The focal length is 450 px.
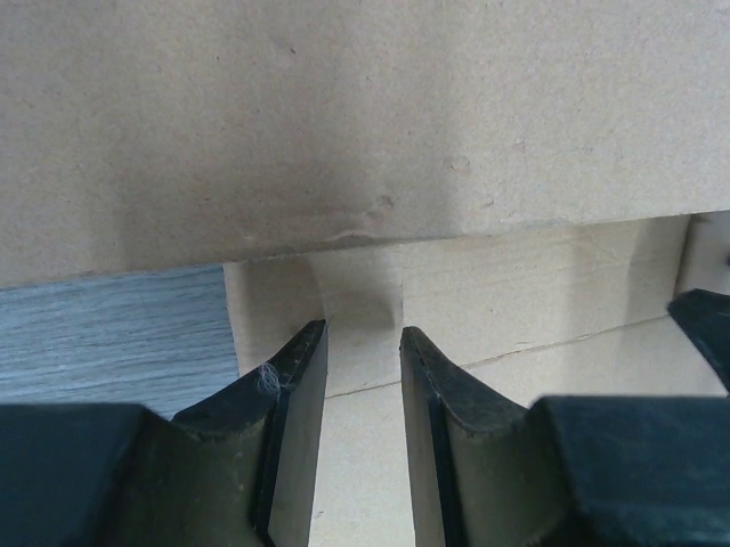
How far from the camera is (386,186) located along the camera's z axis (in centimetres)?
7.9

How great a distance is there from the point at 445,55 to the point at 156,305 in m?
0.106

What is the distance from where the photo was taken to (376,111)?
0.242ft

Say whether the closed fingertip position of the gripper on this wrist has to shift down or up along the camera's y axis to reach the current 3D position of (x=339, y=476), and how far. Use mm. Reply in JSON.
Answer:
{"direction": "down", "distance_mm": 63}

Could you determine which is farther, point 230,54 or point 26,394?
point 26,394

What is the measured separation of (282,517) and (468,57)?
0.084m

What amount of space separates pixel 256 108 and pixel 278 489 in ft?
0.192

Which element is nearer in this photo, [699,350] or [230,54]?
[230,54]

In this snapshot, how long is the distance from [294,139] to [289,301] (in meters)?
0.080

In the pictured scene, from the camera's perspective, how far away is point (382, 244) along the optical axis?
0.274ft

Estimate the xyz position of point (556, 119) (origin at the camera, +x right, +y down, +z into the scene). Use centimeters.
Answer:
(3.6, -3.0, 8.5)

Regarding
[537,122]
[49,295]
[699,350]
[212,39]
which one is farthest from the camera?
[699,350]

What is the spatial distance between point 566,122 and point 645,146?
0.022 metres

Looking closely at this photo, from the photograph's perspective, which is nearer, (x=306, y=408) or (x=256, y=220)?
(x=256, y=220)

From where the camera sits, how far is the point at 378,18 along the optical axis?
0.226ft

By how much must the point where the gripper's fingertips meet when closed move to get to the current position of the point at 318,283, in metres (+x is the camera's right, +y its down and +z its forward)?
(-0.013, -0.014, -0.004)

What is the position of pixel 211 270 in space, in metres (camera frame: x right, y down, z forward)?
(-0.046, -0.001, 0.134)

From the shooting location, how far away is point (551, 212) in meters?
0.092

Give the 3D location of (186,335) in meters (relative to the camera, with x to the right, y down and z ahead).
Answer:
(-0.055, 0.019, 0.138)

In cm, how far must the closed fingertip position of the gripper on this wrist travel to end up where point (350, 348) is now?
1.2

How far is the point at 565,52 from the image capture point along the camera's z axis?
80 mm

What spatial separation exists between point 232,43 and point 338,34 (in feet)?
0.052

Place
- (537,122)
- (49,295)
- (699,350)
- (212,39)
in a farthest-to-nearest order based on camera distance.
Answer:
(699,350)
(49,295)
(537,122)
(212,39)

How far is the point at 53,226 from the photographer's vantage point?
6.4 cm

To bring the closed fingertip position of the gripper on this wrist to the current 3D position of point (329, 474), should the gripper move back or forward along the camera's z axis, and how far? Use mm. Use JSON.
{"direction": "forward", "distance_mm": 24}

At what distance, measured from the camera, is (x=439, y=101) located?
0.076 meters

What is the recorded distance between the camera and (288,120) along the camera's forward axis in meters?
0.070
